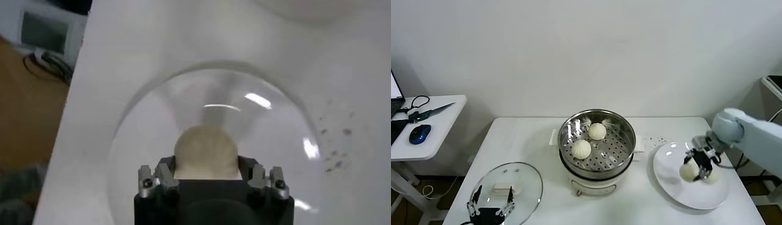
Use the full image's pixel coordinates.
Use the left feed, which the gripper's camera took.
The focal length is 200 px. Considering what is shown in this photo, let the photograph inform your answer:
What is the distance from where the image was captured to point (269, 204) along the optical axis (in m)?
0.141

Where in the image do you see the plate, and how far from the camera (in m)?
[152,123], 0.299 m

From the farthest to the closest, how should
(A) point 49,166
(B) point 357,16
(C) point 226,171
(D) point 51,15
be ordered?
(D) point 51,15 → (B) point 357,16 → (A) point 49,166 → (C) point 226,171

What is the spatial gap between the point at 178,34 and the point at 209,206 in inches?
10.19

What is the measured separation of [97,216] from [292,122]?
1.101 ft

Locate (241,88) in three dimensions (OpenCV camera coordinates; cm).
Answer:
(6.6, -3.8, 30.3)

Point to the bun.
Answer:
(205, 153)

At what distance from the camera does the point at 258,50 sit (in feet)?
1.042

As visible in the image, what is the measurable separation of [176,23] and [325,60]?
24.9 centimetres

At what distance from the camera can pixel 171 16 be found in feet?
1.015

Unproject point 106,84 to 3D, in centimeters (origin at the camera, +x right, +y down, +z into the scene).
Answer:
(-13.9, -4.4, 30.5)

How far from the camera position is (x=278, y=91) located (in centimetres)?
30.1

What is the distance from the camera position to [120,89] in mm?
306

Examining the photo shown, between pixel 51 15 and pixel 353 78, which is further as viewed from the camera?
pixel 51 15

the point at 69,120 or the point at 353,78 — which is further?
the point at 353,78

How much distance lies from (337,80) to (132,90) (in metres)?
0.333

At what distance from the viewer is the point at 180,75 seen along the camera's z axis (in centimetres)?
31.2

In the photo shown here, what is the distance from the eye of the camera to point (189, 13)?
12.25 inches

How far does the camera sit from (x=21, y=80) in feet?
3.089
